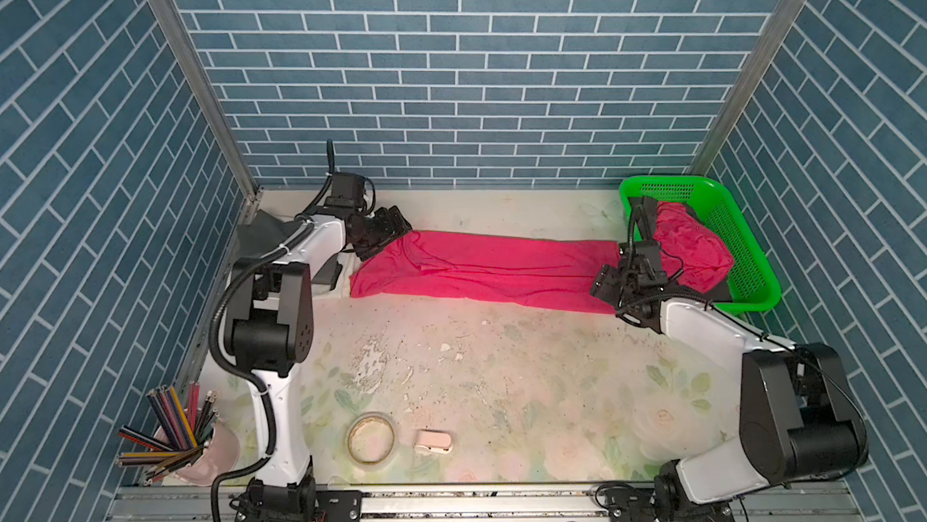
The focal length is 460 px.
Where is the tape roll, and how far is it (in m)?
(371, 438), 0.835 m
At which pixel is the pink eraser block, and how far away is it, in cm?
(427, 438), 80.7 cm
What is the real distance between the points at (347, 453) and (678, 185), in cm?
95.4
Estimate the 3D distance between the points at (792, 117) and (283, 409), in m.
1.044
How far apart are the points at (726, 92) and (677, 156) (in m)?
0.191
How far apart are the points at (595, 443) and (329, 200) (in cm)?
65.1
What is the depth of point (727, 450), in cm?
55.5
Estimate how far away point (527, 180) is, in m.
1.267
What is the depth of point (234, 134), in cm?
112.3
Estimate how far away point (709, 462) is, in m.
0.591
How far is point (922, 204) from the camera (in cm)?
65.3
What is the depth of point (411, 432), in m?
0.838
